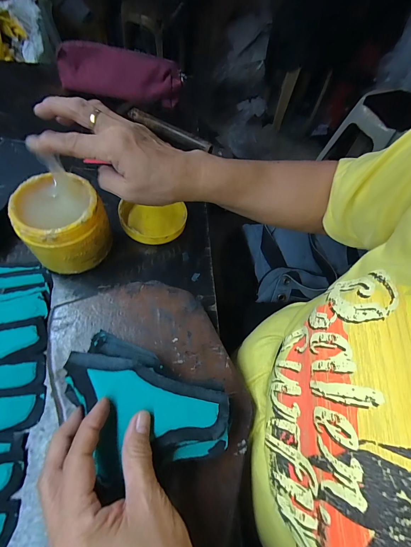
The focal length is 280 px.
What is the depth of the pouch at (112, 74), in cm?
52.4
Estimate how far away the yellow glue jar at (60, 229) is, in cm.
32.8
